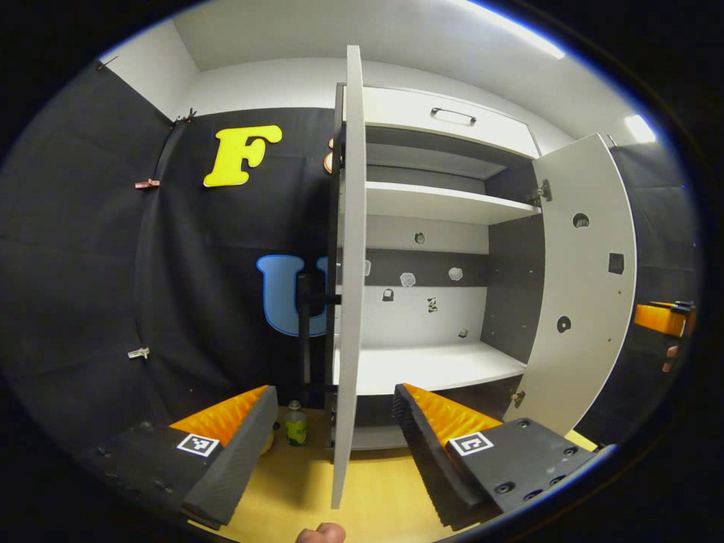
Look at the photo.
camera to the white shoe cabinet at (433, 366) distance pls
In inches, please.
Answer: 22.2in.
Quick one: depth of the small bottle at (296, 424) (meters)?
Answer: 0.539m.
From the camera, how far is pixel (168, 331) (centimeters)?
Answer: 59.6cm.
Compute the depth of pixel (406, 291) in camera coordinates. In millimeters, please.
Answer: 711mm.
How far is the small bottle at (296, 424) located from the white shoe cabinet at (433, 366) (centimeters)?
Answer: 42.3cm.
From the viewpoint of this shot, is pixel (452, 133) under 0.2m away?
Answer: No.
